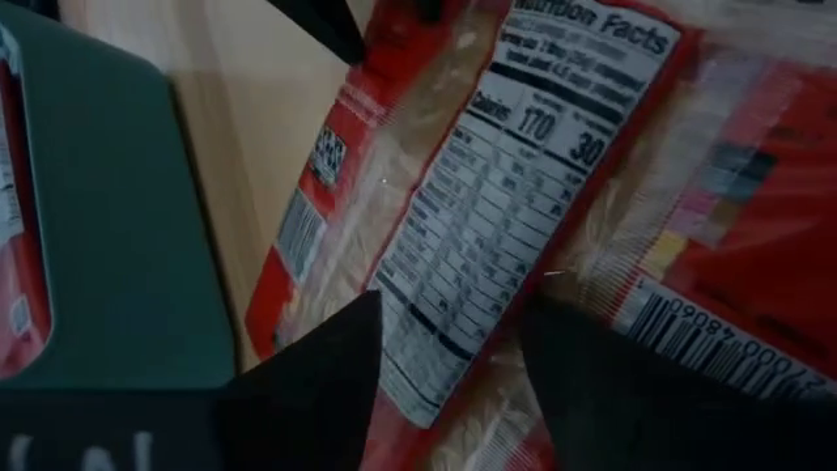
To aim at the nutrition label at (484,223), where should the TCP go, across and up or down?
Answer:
0.7 cm to the right, 2.1 cm up.
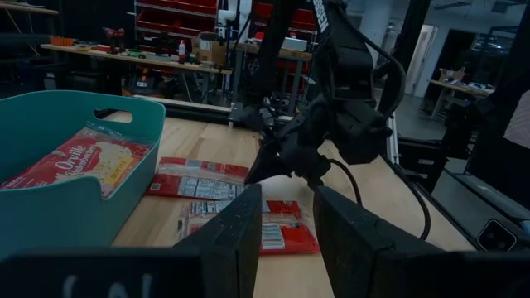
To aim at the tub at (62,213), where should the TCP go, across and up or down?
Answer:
17.8 cm to the left, 6.7 cm down.
